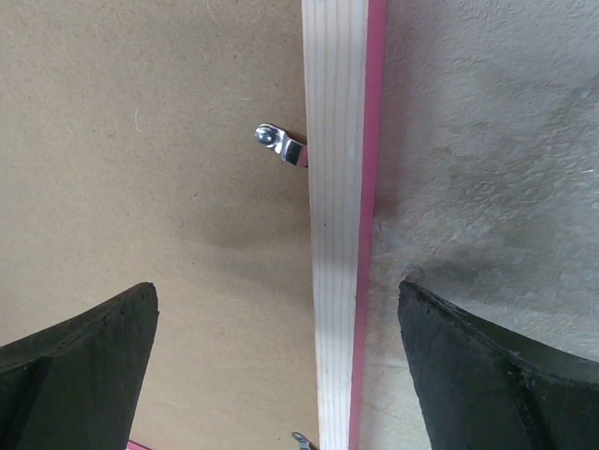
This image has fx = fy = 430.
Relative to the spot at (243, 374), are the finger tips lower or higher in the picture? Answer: higher
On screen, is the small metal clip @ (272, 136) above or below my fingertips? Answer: above
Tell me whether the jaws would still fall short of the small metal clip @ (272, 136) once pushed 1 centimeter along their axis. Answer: yes
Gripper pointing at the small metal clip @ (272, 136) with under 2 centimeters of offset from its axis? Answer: no
